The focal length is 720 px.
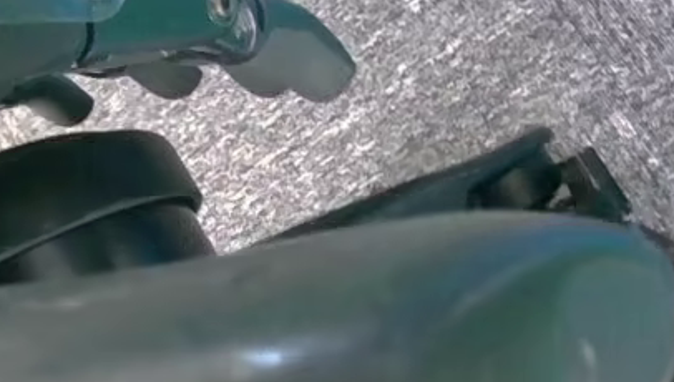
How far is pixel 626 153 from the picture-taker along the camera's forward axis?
1.463 feet

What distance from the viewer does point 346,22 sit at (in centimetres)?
48.1

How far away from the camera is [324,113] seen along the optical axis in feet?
1.605

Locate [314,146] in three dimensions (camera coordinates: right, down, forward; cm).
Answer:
(-1.7, -2.9, 49.3)

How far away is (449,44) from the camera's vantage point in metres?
0.466

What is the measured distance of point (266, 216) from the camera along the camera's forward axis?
0.507m

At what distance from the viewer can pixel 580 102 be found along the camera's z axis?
0.450m

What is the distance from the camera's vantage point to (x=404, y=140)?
476mm

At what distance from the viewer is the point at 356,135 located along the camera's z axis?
48.4 cm

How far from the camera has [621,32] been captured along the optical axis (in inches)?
17.47
